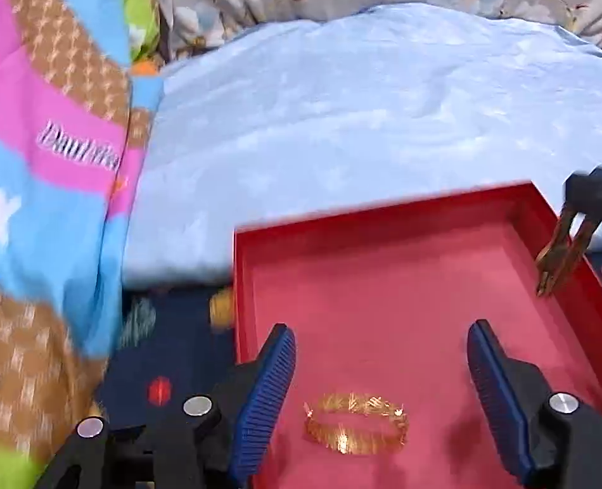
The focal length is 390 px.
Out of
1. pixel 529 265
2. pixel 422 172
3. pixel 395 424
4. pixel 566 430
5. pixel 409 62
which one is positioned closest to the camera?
pixel 566 430

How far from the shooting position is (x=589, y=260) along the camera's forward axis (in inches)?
11.91

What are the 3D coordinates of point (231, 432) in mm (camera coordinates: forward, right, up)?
(74, -16, -39)

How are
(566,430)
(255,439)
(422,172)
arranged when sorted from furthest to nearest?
(422,172)
(255,439)
(566,430)

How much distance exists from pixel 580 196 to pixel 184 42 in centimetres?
105.3

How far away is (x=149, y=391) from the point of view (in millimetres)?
278

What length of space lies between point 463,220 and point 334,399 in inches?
6.92

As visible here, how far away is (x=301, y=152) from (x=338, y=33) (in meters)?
0.56

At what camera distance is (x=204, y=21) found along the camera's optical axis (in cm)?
90.9

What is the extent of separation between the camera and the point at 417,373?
241mm

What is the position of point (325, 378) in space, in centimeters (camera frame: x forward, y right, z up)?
(24.9, 1.4, -8.9)

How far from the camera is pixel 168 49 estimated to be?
0.85 m

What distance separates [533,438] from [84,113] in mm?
531

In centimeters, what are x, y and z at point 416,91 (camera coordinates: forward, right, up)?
(55.9, 17.4, 24.1)

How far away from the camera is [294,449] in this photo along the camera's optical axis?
0.22 meters

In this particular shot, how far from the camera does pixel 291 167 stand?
0.41 m

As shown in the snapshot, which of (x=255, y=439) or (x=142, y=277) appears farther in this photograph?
(x=142, y=277)

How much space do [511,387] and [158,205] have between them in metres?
0.38

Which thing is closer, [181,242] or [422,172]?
[181,242]

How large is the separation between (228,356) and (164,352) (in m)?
0.06

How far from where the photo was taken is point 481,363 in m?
0.09

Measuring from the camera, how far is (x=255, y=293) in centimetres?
29.8

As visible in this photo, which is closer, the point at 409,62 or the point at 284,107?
the point at 284,107
